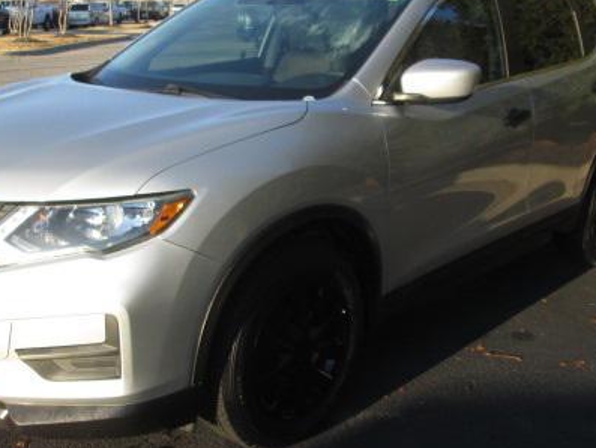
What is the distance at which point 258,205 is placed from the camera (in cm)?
257

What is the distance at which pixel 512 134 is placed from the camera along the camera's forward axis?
3.83 metres

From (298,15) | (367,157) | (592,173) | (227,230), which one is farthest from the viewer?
(592,173)

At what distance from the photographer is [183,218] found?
7.85ft

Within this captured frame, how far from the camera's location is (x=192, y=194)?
7.94 ft

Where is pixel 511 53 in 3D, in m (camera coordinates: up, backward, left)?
(0.84, -3.96, -1.05)

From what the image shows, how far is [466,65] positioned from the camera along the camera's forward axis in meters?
3.11

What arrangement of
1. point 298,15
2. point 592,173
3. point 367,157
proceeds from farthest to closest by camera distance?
point 592,173
point 298,15
point 367,157

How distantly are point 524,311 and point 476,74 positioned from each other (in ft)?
5.71

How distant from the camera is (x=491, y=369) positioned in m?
3.74

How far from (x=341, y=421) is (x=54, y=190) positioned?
1.55m

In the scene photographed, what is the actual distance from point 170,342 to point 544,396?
1859mm

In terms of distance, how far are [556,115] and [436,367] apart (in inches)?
58.9

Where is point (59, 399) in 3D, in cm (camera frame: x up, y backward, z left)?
(-53, -239, 72)

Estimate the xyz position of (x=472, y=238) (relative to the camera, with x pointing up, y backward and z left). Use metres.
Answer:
(-0.07, -3.74, -0.81)

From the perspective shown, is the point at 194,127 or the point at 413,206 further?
the point at 413,206

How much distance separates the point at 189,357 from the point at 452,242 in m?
1.56

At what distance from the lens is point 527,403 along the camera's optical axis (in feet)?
11.3

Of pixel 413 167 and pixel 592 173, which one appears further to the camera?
pixel 592 173

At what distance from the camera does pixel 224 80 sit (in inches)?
131

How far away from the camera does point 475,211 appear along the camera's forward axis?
369 centimetres

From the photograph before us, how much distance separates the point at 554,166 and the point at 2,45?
2812 centimetres

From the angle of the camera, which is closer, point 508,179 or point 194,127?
point 194,127
